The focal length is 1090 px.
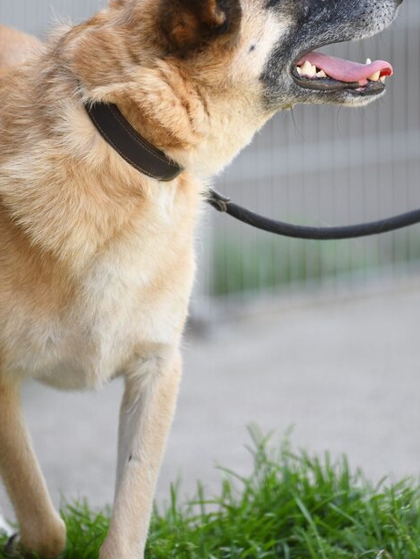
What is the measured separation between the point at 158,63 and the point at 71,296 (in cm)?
60

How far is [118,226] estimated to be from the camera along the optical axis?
2.61m

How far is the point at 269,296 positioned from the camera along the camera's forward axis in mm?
5988

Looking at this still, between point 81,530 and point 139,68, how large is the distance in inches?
53.3

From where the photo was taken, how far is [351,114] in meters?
8.31

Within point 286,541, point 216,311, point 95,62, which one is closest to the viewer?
point 95,62

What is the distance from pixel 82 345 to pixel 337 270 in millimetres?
3642

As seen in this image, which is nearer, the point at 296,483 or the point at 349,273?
the point at 296,483

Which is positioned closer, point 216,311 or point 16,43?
point 16,43

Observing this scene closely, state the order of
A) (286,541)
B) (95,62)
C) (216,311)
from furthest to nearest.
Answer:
(216,311) → (286,541) → (95,62)

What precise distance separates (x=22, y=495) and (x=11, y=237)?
2.22 ft

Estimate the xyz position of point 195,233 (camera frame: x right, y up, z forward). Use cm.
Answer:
(-4, 12, 286)

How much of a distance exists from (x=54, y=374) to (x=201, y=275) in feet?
9.40

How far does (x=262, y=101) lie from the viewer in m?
2.69

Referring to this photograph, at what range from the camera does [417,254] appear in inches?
254

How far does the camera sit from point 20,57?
3.29 metres

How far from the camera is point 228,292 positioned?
19.6 ft

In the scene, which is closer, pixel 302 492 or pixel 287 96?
pixel 287 96

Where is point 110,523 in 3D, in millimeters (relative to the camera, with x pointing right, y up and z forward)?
(-252, -617, 2788)

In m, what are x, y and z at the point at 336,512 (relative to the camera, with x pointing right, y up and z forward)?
(0.36, -0.68, 3.20)

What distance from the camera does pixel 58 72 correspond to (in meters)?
2.64

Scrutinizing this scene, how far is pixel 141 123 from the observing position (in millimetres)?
2545

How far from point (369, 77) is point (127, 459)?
1.16m
